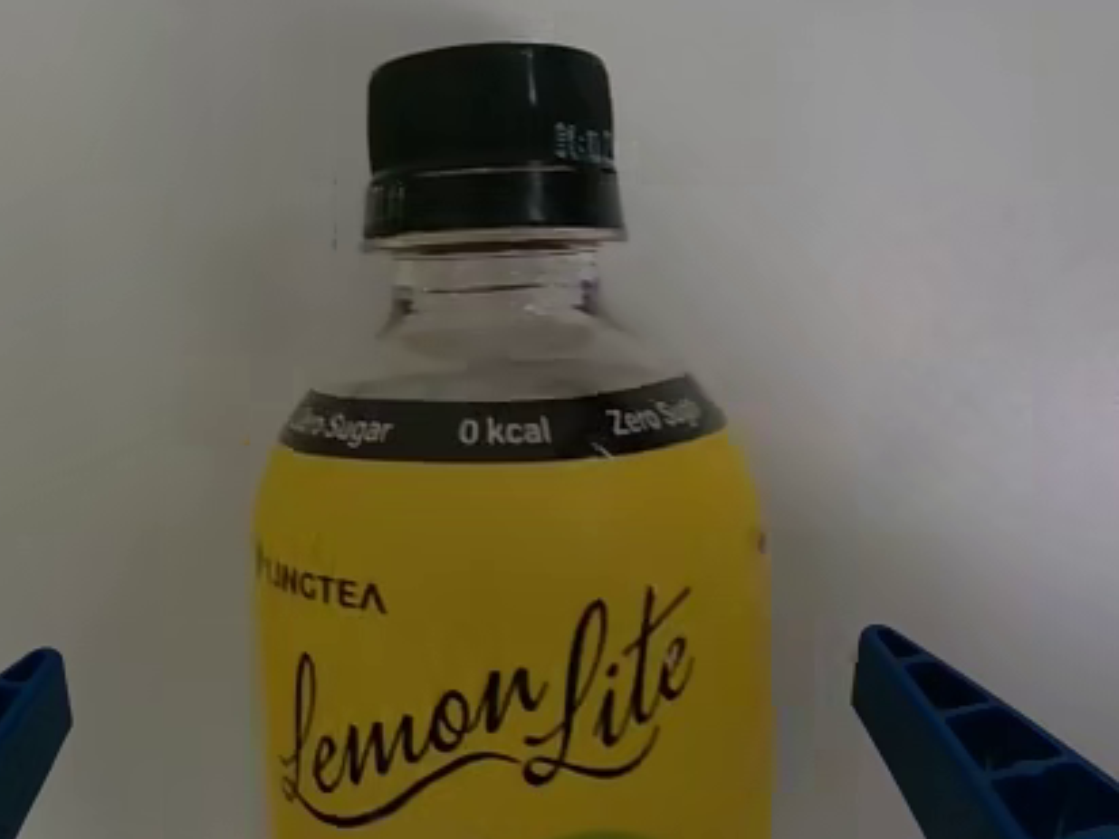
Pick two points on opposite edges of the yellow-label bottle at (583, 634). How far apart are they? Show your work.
Real size ≈ 6.0 cm
Edges: (255, 643), (768, 630)
Apparent size = sqrt((768 - 255)^2 + (643 - 630)^2) = 513 px
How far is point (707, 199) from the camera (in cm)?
16.3
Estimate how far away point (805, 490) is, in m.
0.164
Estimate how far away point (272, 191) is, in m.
0.173
